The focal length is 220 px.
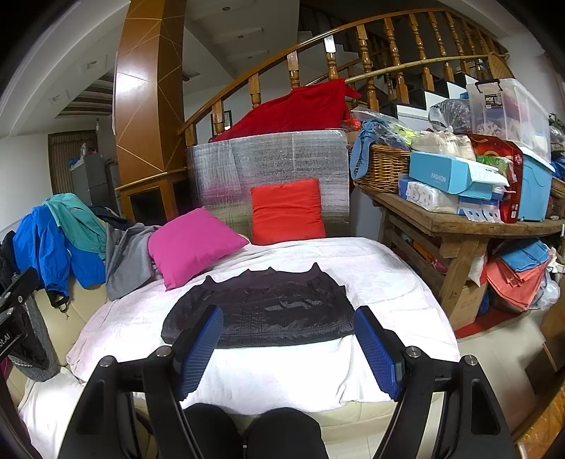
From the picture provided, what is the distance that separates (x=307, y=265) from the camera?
0.86 metres

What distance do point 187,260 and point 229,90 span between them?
43.33 inches

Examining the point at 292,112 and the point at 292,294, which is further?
the point at 292,112

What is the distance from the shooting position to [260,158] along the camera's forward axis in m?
1.23

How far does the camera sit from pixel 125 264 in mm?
823

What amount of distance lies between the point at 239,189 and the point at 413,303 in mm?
1151

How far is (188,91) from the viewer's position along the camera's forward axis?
10.968 feet

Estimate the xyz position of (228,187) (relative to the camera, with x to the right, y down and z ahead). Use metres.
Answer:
(-0.368, -0.392, 1.316)

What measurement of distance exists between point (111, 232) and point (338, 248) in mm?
1131

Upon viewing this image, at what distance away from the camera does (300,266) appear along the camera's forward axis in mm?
863

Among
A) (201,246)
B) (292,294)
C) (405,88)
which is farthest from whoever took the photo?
(405,88)

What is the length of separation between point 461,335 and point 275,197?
136.3cm

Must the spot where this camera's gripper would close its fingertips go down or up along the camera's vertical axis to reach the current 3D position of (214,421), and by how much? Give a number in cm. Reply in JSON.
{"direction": "down", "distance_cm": 29.4}

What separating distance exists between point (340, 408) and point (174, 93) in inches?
69.66

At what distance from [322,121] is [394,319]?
111.5 centimetres

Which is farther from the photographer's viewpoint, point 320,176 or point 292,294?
point 320,176

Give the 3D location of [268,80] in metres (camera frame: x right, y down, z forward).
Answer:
(-0.369, -3.459, 3.470)

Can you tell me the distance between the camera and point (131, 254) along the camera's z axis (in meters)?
0.86

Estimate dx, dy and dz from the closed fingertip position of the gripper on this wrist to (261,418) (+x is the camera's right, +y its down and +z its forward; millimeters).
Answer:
(-50, 287, 193)

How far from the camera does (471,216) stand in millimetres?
532

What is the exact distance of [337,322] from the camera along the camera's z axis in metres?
0.51

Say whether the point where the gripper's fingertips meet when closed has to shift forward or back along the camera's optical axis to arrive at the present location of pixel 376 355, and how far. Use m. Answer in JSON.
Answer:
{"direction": "back", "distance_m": 0.046}

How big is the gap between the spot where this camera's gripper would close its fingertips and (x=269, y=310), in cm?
43.9

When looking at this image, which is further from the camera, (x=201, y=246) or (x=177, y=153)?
(x=177, y=153)

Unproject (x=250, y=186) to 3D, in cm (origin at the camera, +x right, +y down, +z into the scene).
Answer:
(-22.5, -39.2, 131.2)

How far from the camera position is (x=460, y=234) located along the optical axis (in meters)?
0.57

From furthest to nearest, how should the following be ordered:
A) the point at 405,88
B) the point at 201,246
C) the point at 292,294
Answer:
the point at 405,88 → the point at 201,246 → the point at 292,294
